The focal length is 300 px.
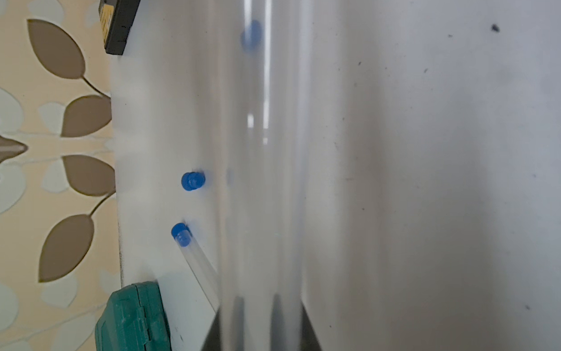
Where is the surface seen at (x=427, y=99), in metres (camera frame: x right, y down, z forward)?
(0.058, -0.029, 0.121)

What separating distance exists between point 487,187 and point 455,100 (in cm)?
3.1

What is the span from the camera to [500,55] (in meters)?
0.102

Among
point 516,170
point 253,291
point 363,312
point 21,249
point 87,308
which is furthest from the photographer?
point 87,308

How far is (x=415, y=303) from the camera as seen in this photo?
0.454 ft

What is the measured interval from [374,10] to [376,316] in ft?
0.437

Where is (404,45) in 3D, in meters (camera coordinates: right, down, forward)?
(0.052, -0.051, 0.124)

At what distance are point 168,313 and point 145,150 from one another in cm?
19.4

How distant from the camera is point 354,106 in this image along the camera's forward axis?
146 millimetres

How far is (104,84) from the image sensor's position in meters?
0.556

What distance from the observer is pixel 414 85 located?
123 millimetres

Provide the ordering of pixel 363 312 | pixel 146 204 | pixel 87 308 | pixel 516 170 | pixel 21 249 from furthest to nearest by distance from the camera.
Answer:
pixel 87 308 → pixel 21 249 → pixel 146 204 → pixel 363 312 → pixel 516 170

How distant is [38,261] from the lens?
1.635 feet

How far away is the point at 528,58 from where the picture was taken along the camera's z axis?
0.097m

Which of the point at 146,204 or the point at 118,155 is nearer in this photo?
the point at 146,204

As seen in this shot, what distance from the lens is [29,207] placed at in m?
0.488

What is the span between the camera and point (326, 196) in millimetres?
167

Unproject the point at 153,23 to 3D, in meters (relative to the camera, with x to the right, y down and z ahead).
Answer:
(-0.157, -0.177, 0.345)

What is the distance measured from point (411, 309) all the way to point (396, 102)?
0.276ft

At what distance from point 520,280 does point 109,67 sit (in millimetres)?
620

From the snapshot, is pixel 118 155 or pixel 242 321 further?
pixel 118 155

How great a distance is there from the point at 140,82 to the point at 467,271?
414 mm
